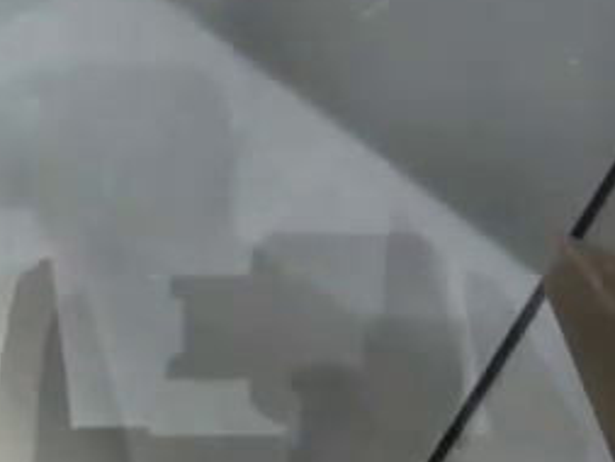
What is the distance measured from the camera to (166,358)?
192mm

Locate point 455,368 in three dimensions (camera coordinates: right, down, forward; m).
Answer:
(0.038, 0.036, 0.214)

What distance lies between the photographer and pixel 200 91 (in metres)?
0.221

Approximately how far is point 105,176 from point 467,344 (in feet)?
0.345

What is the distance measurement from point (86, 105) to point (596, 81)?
15.6 centimetres

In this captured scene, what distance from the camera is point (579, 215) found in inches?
9.56

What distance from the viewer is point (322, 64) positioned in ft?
0.774

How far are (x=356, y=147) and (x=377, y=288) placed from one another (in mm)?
41

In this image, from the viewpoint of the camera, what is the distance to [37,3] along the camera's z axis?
0.216 m

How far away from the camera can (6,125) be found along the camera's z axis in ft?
0.658

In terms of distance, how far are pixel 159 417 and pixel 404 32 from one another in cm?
13.6

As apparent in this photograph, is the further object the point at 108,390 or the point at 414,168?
the point at 414,168

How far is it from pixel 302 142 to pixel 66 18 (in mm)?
73

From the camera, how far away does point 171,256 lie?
0.202 metres

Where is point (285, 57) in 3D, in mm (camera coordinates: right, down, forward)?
(-7, -49, 233)

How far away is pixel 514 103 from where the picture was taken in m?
0.251

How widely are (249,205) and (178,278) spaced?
0.093 feet

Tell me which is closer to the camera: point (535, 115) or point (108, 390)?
point (108, 390)

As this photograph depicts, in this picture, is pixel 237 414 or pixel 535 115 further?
pixel 535 115

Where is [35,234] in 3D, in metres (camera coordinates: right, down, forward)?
(-0.068, 0.001, 0.193)

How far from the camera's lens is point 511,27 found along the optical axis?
261 mm
